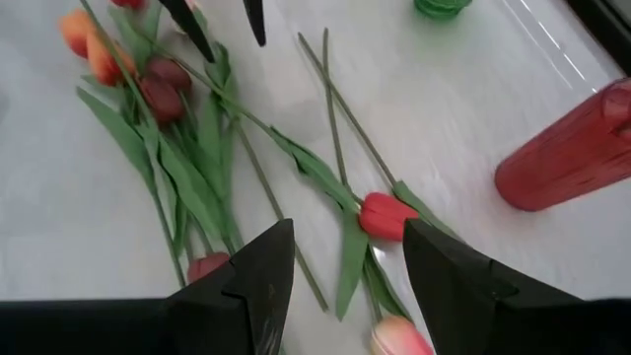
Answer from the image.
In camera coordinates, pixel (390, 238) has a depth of 24cm.
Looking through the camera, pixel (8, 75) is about 32cm away.
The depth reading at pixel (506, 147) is 29cm.
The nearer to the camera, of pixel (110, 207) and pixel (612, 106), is pixel (612, 106).
